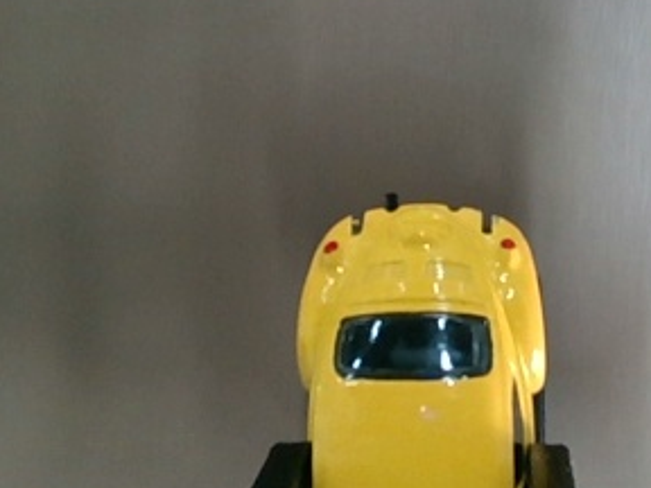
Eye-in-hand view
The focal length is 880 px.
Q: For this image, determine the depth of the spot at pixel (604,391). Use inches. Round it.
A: 7 inches
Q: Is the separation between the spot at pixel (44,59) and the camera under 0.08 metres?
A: no
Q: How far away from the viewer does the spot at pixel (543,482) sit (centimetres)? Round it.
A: 14 centimetres
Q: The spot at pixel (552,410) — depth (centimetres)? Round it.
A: 19 centimetres
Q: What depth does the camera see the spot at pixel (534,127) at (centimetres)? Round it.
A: 18 centimetres
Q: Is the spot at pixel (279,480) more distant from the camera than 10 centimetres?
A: yes
